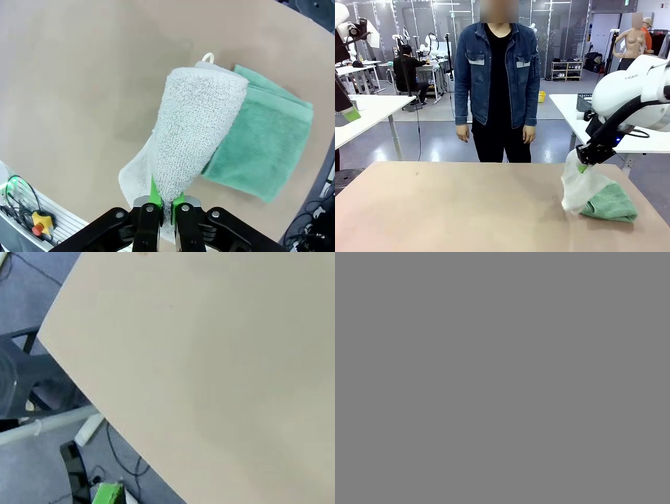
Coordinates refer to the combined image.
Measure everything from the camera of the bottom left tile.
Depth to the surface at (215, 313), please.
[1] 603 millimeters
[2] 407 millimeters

[1]

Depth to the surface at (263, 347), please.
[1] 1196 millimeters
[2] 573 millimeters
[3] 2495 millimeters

[2]

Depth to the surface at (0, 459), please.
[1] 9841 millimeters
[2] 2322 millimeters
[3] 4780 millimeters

[2]

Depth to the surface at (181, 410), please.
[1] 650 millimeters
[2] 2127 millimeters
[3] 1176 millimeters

[1]

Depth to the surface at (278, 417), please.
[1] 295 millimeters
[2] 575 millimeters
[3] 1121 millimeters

[2]

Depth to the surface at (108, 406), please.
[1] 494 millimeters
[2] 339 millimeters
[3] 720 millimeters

[3]

